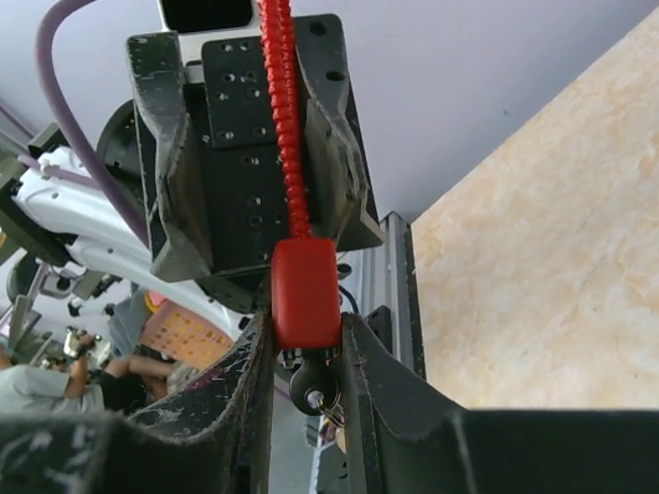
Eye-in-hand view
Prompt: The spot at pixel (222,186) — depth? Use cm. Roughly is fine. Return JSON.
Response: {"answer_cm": 19}

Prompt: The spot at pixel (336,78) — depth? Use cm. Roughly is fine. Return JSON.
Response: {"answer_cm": 18}

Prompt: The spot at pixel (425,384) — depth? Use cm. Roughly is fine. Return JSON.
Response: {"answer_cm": 8}

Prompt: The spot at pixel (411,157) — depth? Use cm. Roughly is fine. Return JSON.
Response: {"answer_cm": 70}

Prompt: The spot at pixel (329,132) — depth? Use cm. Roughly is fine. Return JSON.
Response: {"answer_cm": 14}

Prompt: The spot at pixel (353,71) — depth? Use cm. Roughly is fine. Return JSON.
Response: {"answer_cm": 64}

